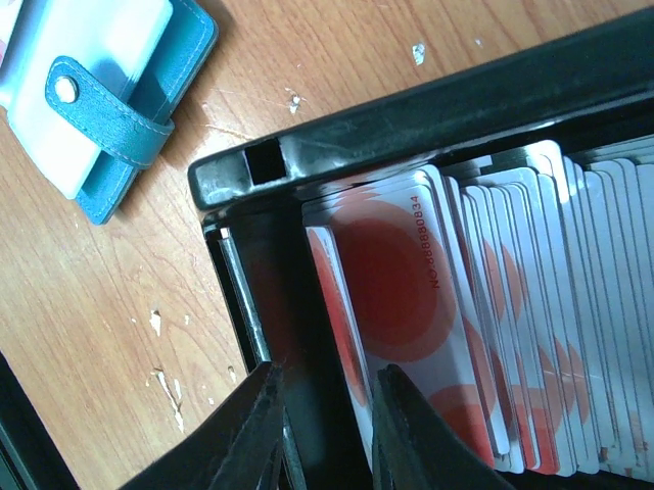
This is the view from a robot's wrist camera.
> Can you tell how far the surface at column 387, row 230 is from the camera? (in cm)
10.9 cm from the camera.
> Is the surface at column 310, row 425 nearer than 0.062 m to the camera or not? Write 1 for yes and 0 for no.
0
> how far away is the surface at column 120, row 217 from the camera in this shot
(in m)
Maybe 0.189 m.
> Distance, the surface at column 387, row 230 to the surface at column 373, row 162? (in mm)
Somewhere around 48 mm.
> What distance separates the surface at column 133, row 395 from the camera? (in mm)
I'd say 209 mm.
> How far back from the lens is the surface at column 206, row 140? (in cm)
Depth: 16.3 cm.
